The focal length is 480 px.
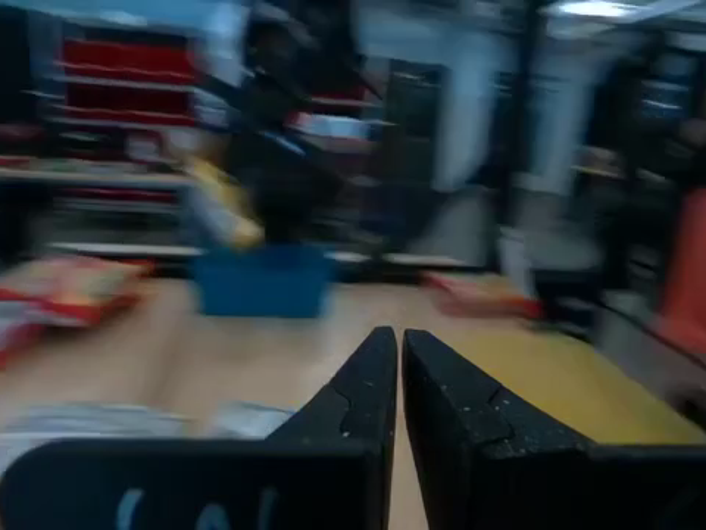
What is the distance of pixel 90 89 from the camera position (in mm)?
4026

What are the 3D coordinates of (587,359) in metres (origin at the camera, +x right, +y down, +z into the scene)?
(0.277, 0.112, 0.554)

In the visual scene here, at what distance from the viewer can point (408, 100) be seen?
4.545 m

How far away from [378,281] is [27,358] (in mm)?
489

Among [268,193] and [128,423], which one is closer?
[128,423]

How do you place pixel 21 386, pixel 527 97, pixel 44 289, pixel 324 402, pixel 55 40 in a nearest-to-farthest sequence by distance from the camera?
1. pixel 324 402
2. pixel 21 386
3. pixel 44 289
4. pixel 527 97
5. pixel 55 40

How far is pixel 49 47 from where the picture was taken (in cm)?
389.5

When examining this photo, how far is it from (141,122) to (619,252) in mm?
4233

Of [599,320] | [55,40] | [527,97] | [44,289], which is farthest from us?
[55,40]

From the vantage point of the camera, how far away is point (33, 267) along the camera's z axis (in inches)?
22.15

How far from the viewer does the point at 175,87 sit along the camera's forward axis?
4175 mm

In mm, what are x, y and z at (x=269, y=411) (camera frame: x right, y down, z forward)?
(-65, 115, 374)

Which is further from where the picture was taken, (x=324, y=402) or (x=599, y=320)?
(x=599, y=320)

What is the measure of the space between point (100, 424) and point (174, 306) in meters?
0.307

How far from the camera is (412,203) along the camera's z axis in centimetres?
379.7

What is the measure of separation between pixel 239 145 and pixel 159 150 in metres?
2.924

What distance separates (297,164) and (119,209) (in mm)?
4117

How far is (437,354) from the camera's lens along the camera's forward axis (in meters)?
0.088

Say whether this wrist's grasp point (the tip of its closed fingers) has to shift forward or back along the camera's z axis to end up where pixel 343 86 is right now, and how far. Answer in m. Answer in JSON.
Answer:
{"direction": "forward", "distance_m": 0.418}

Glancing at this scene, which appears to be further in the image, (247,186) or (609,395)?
(247,186)

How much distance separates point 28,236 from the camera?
2.937m

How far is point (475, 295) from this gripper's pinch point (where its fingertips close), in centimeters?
60.1

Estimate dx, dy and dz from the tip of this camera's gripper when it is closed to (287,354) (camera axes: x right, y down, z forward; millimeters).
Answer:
(-86, 80, 429)

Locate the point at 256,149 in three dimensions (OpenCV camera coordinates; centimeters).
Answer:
(-11.0, -13.2, 54.8)

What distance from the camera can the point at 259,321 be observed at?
61.7 centimetres

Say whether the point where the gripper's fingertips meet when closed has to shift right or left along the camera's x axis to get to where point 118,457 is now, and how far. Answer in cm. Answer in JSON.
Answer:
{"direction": "left", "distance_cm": 2.9}

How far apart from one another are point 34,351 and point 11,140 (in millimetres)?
3032
